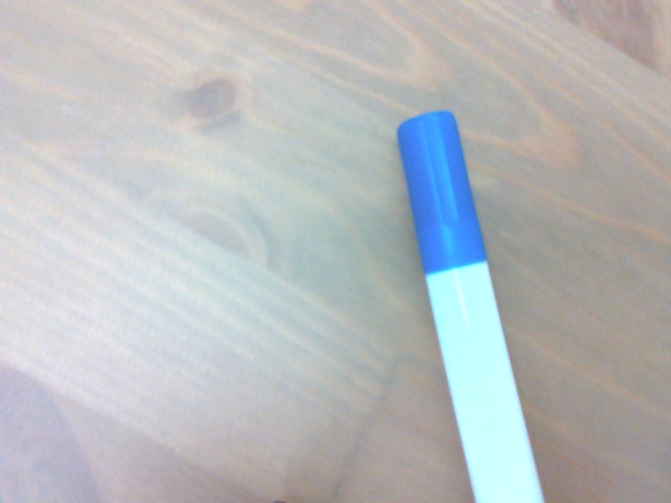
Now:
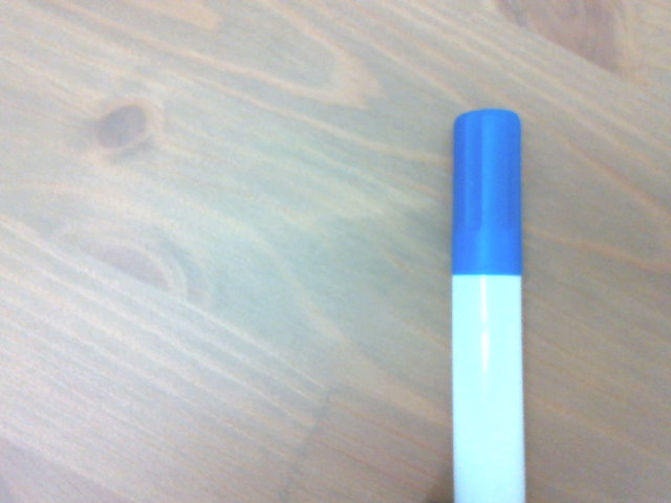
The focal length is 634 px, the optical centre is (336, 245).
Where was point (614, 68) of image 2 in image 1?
[654, 68]
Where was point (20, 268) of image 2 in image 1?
[103, 233]
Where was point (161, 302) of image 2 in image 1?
[242, 269]
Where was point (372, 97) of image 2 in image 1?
[443, 82]
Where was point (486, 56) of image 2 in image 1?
[545, 50]
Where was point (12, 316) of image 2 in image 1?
[93, 280]
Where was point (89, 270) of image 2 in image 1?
[172, 237]
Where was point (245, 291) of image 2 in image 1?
[322, 260]
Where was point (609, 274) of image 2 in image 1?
[648, 251]
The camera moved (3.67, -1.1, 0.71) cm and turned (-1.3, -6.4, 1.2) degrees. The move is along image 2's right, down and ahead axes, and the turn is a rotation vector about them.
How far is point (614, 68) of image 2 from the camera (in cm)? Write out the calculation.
In image 1: (654, 68)
Lens distortion: small
With the camera's turn undone = (654, 68) rotated by (1.3, 6.4, -1.2) degrees = (747, 32)
Disparity in x = 747 - 614 = 133 px
Pixels from centre = 747 - 336 = 411 px
Depth = (focal length × move right - pixels from centre × move ahead) / disparity = (634 × 3.67 - 411 × 0.71) / 133 = (2326.78 - 291.81) / 133 = 2034.97 / 133 = 15.3 cm
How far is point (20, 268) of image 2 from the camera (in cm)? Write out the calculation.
In image 1: (103, 233)
Lens distortion: small
With the camera's turn undone = (103, 233) rotated by (1.3, 6.4, -1.2) degrees = (180, 223)
Disparity in x = 180 - 20 = 160 px
Pixels from centre = 180 - 336 = -156 px
Depth = (focal length × move right - pixels from centre × move ahead) / disparity = (634 × 3.67 - (-156) × 0.71) / 160 = (2326.78 - (-110.76)) / 160 = 2437.54 / 160 = 15.2 cm
